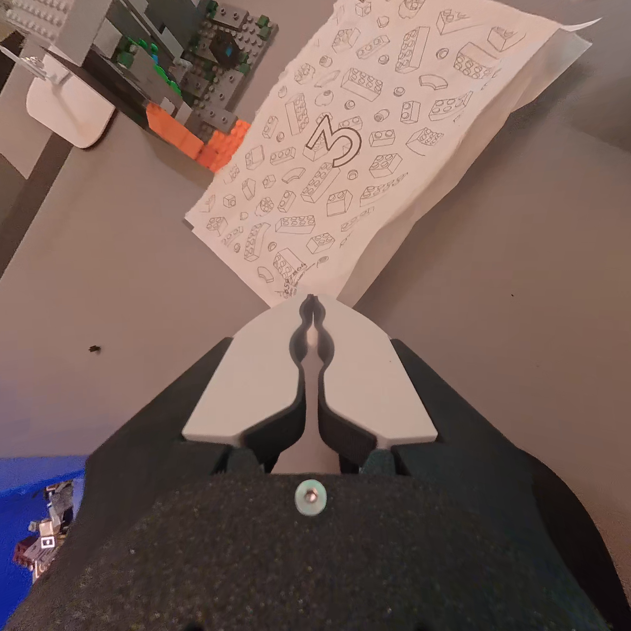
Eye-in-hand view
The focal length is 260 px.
**How far is the spot at (195, 604) from me, looking through this camera?
1) 17 millimetres
2) 175 millimetres
3) 37 millimetres
4) 81 millimetres**
3

**Which of the spot at (13, 461) and the spot at (484, 45) is at the front, depth-wise?
1) the spot at (484, 45)
2) the spot at (13, 461)**
1

**nearer the camera? the spot at (545, 169) or the spot at (105, 124)
1) the spot at (545, 169)
2) the spot at (105, 124)**
1

**From where this photo was taken, how far away is the spot at (392, 394)?
1) 132 millimetres
2) 75 millimetres**
2

**does the spot at (331, 180) sit further than 89 millimetres away from the lens
1) Yes
2) No**
1

